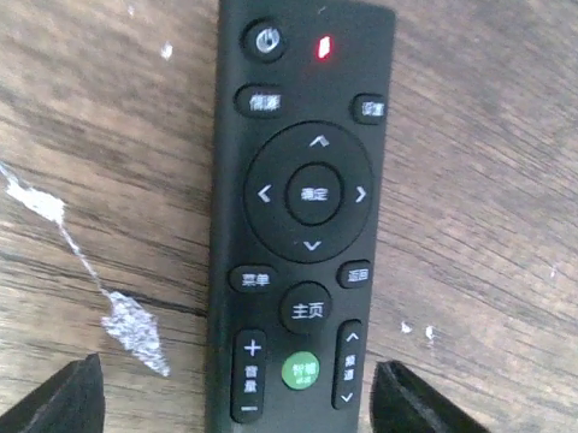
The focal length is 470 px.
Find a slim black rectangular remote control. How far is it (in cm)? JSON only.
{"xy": [304, 59], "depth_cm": 9.3}
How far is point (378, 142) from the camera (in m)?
0.101
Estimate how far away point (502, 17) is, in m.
0.123
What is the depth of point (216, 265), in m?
0.099
